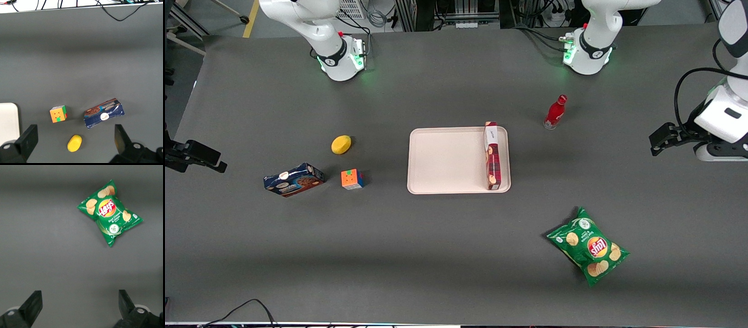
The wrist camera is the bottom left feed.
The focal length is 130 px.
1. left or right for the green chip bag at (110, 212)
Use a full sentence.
From the hand's current position, the green chip bag at (110, 212) is to the right.
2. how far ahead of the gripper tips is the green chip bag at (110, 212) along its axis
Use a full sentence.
In the pointing direction, the distance still to close between the jaws and the green chip bag at (110, 212) is 334 millimetres.
